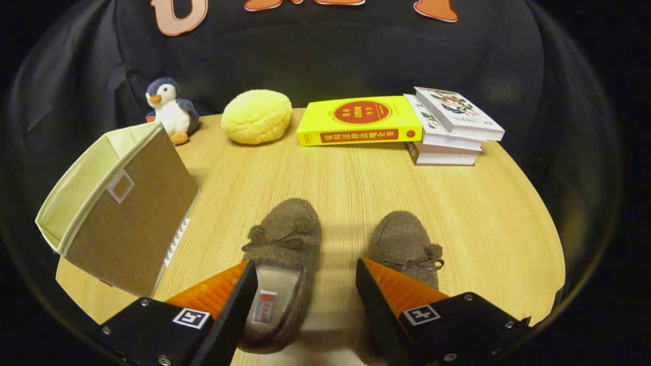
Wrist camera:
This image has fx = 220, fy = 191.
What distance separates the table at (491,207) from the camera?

About 30.3 cm

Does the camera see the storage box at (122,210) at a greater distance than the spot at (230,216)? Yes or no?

No

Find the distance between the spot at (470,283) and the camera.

About 21.6 cm

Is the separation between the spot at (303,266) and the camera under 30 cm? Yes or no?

Yes

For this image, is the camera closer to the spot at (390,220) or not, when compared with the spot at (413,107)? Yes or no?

Yes

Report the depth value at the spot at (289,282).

About 18.3 cm

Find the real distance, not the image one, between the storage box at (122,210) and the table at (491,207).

About 56.5 cm

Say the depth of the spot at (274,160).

About 43.7 cm

